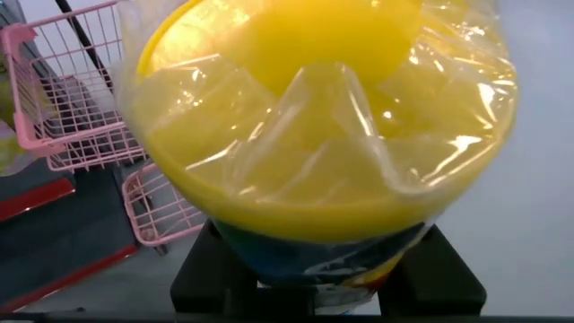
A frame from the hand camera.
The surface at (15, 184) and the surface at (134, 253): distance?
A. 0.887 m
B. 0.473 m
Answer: B. 0.473 m
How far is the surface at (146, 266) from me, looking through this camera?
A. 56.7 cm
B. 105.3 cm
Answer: B. 105.3 cm
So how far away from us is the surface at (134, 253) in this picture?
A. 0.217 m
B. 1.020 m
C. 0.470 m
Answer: B. 1.020 m
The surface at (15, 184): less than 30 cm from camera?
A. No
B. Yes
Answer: A. No
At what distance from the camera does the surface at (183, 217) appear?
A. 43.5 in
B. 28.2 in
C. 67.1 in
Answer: A. 43.5 in
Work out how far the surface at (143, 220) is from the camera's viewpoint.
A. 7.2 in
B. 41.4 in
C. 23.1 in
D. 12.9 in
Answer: B. 41.4 in
